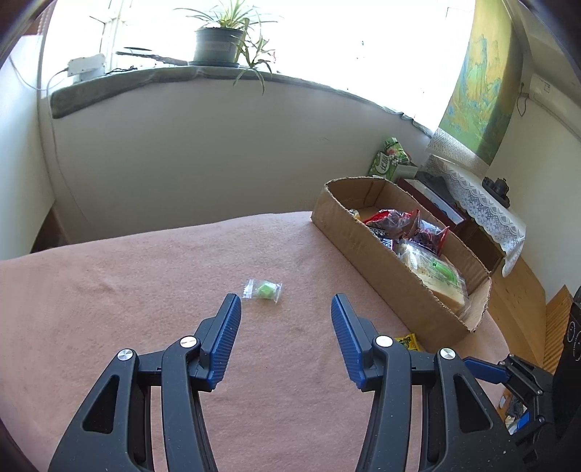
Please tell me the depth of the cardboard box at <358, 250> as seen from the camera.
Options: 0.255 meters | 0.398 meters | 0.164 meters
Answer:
0.255 meters
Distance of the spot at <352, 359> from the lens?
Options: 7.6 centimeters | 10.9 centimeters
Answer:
7.6 centimeters
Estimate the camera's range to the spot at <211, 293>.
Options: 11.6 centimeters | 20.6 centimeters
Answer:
20.6 centimeters
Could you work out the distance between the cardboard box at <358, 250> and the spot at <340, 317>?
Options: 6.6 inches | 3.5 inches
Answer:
6.6 inches
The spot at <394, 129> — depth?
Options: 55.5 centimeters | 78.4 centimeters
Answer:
78.4 centimeters
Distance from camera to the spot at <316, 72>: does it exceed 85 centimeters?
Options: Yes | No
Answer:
Yes
